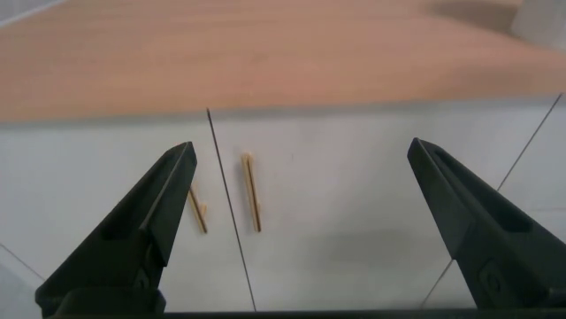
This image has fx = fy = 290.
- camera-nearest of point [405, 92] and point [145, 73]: Point [405, 92].
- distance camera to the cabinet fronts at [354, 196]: 16 inches.
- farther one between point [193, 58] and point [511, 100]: Point [193, 58].
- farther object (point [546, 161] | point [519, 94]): Point [546, 161].
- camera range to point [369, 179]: 15 inches.
